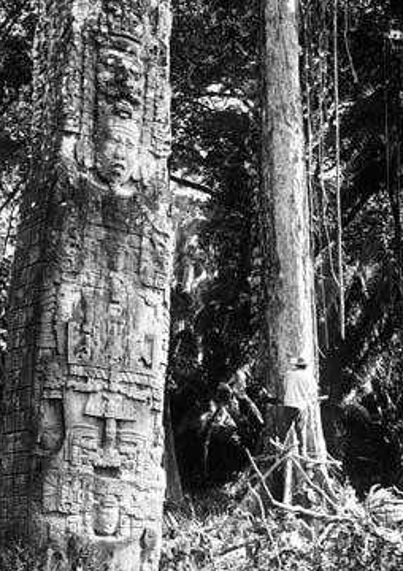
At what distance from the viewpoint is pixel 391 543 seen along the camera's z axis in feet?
20.6

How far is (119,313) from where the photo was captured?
20.8 feet

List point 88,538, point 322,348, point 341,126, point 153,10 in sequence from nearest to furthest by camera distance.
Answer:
point 88,538 < point 153,10 < point 341,126 < point 322,348

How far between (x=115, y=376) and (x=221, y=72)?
866cm

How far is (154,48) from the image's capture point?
694 centimetres

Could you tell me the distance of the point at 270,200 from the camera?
8114 millimetres

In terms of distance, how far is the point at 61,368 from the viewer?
19.9ft

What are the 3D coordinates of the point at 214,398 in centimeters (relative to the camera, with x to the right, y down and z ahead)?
(22, 187, 1752)

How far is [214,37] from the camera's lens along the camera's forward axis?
1374cm

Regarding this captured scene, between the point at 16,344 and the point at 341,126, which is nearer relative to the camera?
the point at 16,344

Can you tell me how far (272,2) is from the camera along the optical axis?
8.44 meters

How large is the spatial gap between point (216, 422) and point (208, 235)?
11.2 feet

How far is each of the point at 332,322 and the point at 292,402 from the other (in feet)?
29.9

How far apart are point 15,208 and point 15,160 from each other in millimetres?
2311

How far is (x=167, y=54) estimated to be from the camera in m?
7.09

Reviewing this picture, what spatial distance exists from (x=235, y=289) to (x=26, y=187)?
8784mm

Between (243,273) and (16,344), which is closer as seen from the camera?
(16,344)

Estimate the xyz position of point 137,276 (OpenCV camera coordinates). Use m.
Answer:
(-0.39, -0.05, 6.49)

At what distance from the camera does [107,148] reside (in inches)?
259

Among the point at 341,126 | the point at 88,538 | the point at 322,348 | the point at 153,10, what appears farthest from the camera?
the point at 322,348

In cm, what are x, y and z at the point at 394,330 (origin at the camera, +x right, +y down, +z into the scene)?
(294, 69, 1617)

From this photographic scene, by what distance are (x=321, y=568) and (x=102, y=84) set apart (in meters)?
3.22
